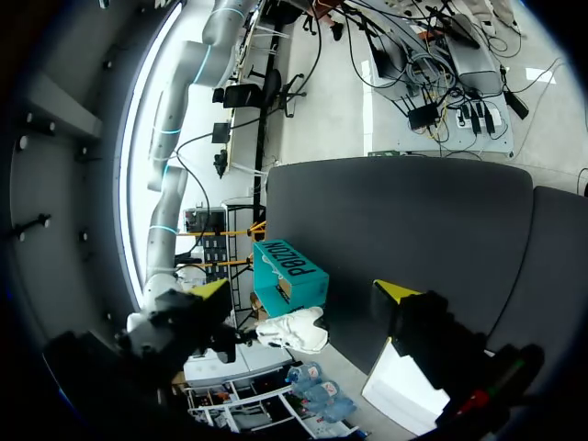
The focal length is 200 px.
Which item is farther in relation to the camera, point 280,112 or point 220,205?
point 220,205

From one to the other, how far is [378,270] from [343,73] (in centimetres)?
194.4

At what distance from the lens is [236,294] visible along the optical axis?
3534 mm

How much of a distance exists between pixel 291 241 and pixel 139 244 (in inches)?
126.48

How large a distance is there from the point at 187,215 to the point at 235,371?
256.0 centimetres

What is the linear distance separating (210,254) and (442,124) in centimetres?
323.3

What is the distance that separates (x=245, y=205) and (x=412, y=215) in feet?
10.270

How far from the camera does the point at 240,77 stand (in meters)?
2.331

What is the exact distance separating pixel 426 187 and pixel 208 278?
3.221 m

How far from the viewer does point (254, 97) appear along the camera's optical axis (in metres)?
2.135

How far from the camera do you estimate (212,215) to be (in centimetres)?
279.7

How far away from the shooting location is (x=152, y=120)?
88.30 inches

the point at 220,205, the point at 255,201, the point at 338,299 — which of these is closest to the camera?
the point at 338,299

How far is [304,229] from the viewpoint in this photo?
0.810 m

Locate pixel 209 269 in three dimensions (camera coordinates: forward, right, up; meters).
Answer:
(2.814, -1.444, -0.867)

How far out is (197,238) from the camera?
2900mm

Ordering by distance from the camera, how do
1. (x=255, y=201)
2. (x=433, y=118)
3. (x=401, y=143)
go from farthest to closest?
(x=255, y=201) → (x=401, y=143) → (x=433, y=118)

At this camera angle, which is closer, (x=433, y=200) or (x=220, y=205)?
(x=433, y=200)

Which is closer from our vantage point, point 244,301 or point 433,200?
point 433,200

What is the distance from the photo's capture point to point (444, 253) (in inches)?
12.59

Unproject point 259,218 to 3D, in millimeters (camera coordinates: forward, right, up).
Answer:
(3414, -691, -38)

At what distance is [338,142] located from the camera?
1722mm

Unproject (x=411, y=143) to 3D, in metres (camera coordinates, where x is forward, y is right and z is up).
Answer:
(0.980, 0.690, 0.442)
